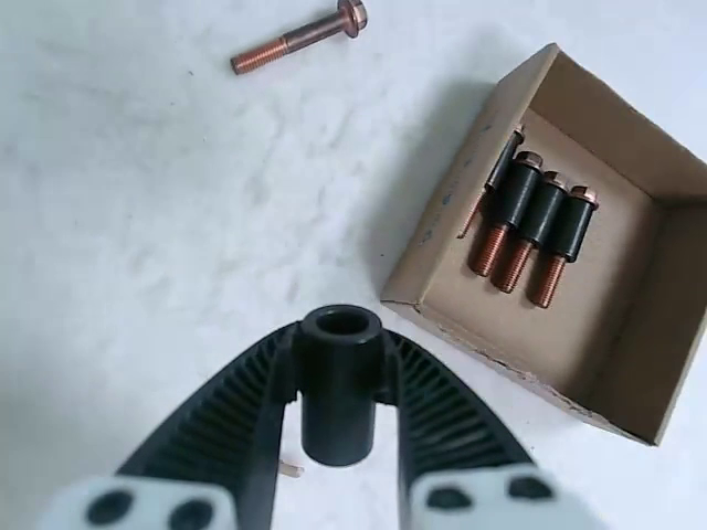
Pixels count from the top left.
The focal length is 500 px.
Q1. Does the surface at column 598, row 98 lie farther from the camera than the black sleeve at column 337, row 387? (Y/N)
A1. Y

Q2. Does the box at column 442, row 236 lie beyond 200 mm of the camera? (Y/N)
A2. Y

Q3. how far away is the surface at column 641, row 454 from the camera in this shot
Answer in mm.
A3. 309 mm

